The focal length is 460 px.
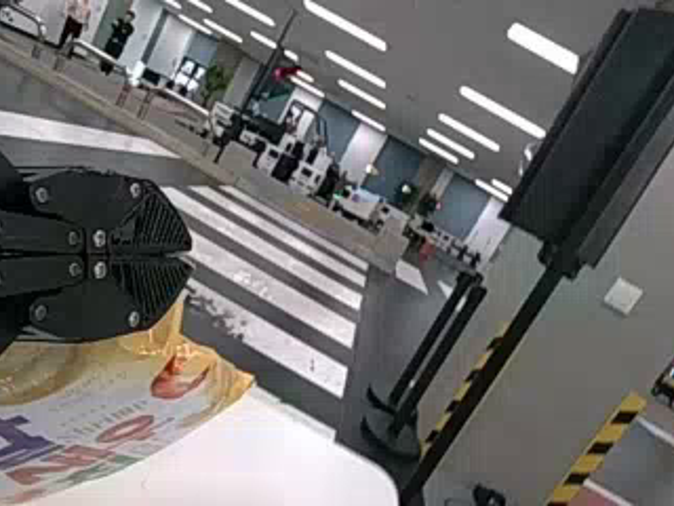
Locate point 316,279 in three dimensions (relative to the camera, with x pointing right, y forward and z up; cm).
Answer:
(-19.0, 431.0, -24.7)

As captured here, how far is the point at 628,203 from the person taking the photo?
139.9 centimetres

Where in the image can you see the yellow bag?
(106, 412)

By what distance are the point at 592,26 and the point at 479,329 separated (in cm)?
225.9

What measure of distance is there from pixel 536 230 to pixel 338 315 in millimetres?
2399

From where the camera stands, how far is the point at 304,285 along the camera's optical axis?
3933mm

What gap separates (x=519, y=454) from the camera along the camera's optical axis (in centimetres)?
219.4

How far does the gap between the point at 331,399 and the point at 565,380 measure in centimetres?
112.6

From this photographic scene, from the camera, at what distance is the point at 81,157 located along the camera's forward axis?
3966mm

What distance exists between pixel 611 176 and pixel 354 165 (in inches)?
312.53

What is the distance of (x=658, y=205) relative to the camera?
1978 millimetres

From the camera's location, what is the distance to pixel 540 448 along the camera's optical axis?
2.177 metres

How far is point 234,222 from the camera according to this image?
468.2 centimetres

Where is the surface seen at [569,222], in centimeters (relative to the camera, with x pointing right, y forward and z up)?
(69.6, 136.9, 9.2)

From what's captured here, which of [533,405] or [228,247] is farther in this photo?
[228,247]

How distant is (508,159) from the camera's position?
821.5 cm

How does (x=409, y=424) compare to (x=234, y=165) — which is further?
(x=234, y=165)

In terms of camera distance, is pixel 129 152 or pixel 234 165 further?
pixel 234 165
